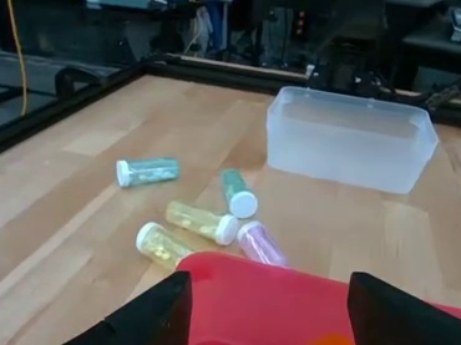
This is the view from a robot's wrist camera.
The pink vial at pixel x=258, y=245: nearer than 0.4 metres to the end effector's fingertips?

yes

The yellow vial at pixel x=213, y=227: nearer than 0.3 metres to the end effector's fingertips?

yes

